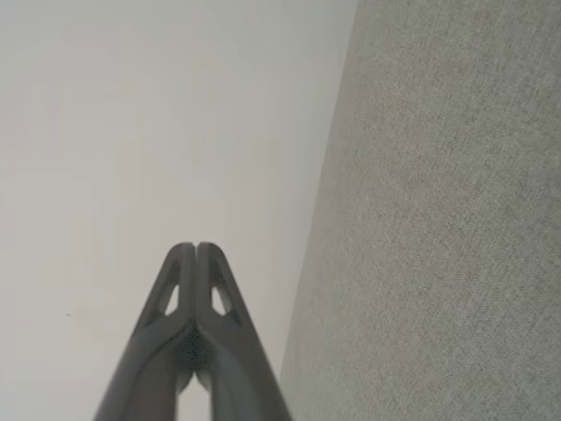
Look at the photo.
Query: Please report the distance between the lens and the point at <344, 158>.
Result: The depth is 0.345 m.
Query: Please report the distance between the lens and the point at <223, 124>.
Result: The depth is 0.576 m.
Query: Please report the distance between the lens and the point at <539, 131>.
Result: The depth is 0.173 m.
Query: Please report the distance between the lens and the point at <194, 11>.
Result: The depth is 0.500 m.
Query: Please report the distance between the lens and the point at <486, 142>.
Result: The depth is 0.198 m.
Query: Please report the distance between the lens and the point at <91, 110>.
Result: The depth is 0.523 m.
